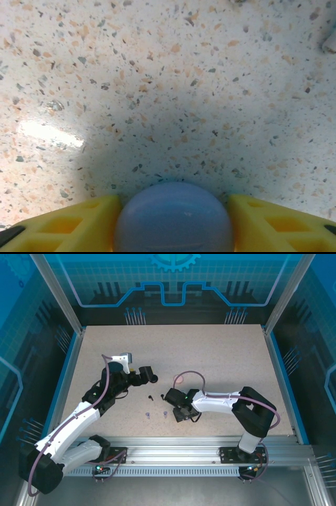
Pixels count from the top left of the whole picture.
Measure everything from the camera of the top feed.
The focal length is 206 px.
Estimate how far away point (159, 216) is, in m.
0.073
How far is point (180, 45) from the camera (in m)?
0.075
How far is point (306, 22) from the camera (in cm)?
7.5
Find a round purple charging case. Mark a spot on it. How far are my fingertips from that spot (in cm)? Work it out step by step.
Where the fingertips would meet: pixel (171, 204), depth ≈ 9.3 cm
Round purple charging case: pixel (173, 210), depth ≈ 7.3 cm
Forward = object depth - fingertip depth = 7.3 - 9.3 = -2.0 cm
Right of the fingertips ≈ 0.0 cm
Down from the fingertips ≈ -0.5 cm
Total distance = √(forward² + right² + down²) = √((-2.0)² + 0.0² + (-0.5)²) = 2.1 cm
